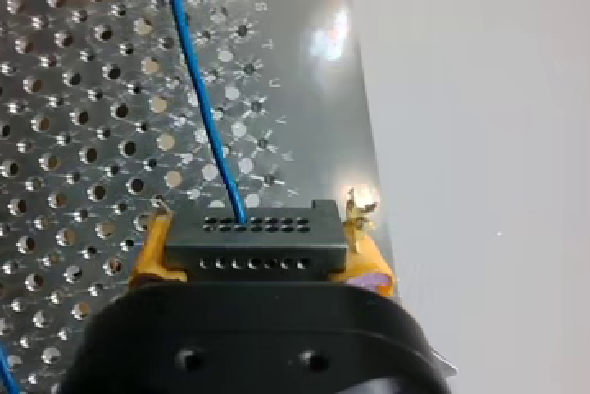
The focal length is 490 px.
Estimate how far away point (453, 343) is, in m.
0.300
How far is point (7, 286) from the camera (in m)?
0.258
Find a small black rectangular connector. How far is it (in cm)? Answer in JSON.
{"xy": [287, 247], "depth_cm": 11.3}
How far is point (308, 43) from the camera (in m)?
0.268
